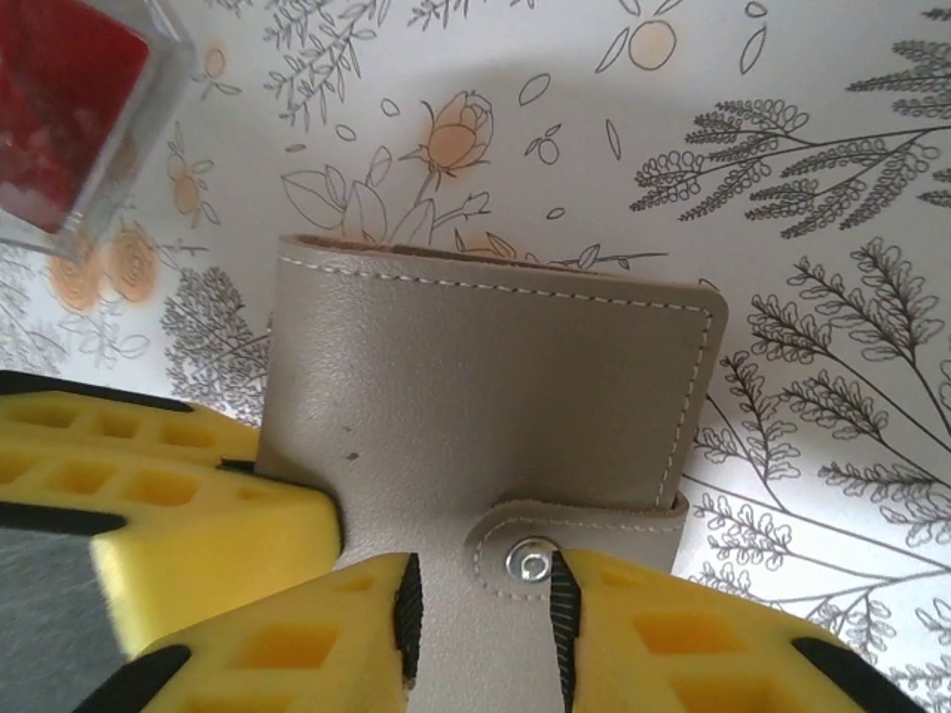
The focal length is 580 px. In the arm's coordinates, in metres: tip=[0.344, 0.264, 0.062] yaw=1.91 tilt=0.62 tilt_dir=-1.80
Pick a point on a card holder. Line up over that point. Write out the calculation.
Card holder: at (491, 386)
Spot straight below the gripper: (518, 550)
Offset right in the image ≈ -0.004 m
Offset up in the image ≈ 0.029 m
Image right, in the arm's axes = (cos(yaw), sin(yaw)) = (cos(1.91), sin(1.91)) = (-0.333, 0.943)
Image up, in the arm's axes = (-sin(yaw), cos(yaw)) = (-0.943, -0.333)
Move = offset right × image right + offset up × image up = -0.004 × (-0.333, 0.943) + 0.029 × (-0.943, -0.333) = (-0.026, -0.013) m
Target = tip + move = (0.344, 0.264) + (-0.026, -0.013) = (0.318, 0.251) m
Length of the move = √((-0.026)² + (-0.013)²) = 0.029 m
Lined up already (within 0.02 m)? 0.029 ≥ 0.02, so no
